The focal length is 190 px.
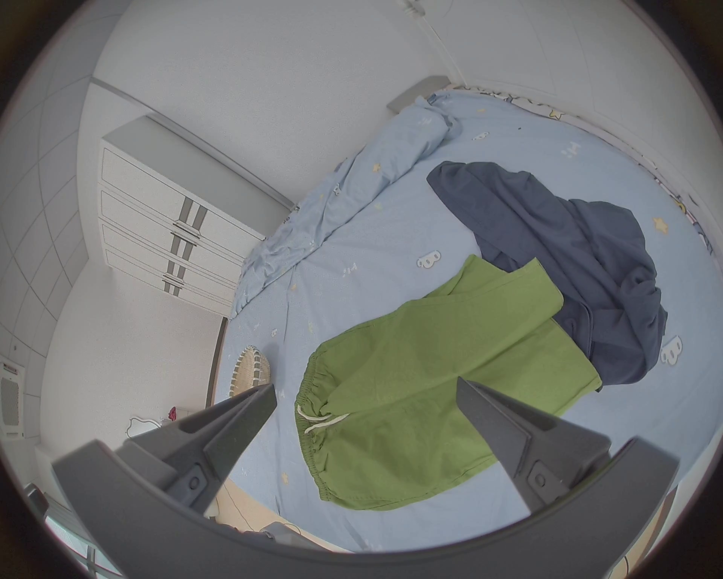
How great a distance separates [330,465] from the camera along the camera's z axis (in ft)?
0.966

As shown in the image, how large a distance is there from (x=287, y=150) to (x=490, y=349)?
1.745 m

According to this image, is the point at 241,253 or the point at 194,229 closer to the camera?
the point at 194,229

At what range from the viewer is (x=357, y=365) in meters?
0.378

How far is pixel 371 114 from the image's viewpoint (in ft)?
3.627

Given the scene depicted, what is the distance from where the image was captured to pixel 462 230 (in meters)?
0.353

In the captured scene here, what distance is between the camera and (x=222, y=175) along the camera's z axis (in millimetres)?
1201

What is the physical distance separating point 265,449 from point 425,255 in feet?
2.360

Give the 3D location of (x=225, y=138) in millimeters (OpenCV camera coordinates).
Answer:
(-1049, -1178, 1091)

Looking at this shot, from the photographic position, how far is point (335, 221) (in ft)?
2.205

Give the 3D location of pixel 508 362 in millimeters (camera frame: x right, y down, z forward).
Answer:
(190, 93, 205)

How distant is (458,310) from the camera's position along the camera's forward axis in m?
0.285

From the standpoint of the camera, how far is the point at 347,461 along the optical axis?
0.919 feet

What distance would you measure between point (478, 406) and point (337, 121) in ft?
5.496

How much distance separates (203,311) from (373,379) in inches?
106.22

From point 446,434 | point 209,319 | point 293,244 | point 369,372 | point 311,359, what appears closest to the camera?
point 446,434

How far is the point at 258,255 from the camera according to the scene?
1.120m

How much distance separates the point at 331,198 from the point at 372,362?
0.612m

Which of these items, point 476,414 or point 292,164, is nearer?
point 476,414

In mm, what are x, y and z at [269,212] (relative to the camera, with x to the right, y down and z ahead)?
(-756, -652, 1480)

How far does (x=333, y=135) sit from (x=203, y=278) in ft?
5.738

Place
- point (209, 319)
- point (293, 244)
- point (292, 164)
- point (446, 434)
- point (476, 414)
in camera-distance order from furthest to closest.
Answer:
point (209, 319) → point (292, 164) → point (293, 244) → point (446, 434) → point (476, 414)

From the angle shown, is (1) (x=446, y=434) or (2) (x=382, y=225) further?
(2) (x=382, y=225)
